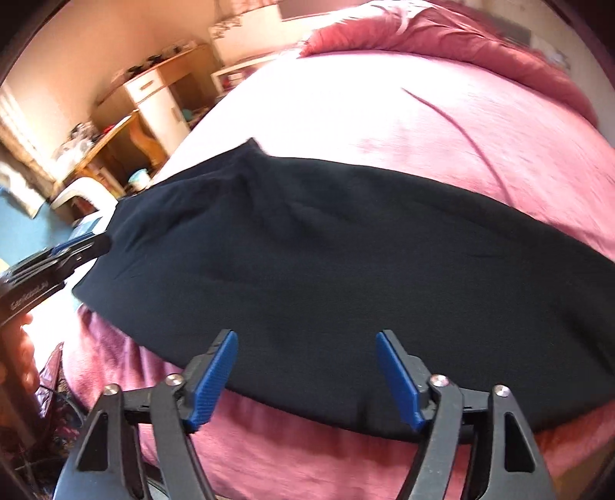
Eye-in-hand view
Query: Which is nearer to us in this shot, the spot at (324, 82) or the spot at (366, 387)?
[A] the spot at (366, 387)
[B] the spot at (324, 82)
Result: [A]
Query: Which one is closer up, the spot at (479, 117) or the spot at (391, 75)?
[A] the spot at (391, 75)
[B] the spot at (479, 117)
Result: [B]
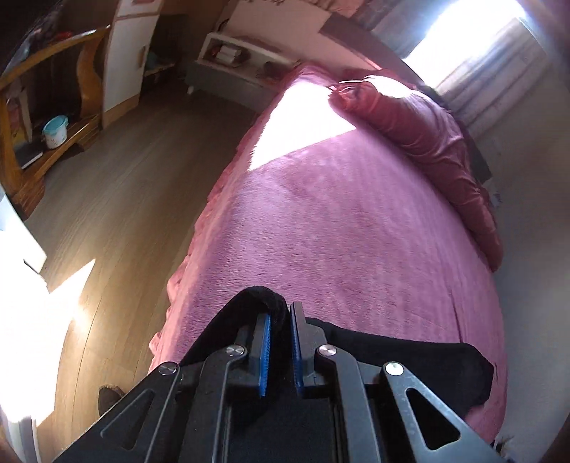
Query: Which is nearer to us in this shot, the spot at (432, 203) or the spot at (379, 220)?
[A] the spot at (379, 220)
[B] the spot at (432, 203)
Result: [A]
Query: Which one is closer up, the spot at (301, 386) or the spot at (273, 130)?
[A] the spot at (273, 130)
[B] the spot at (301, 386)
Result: [B]
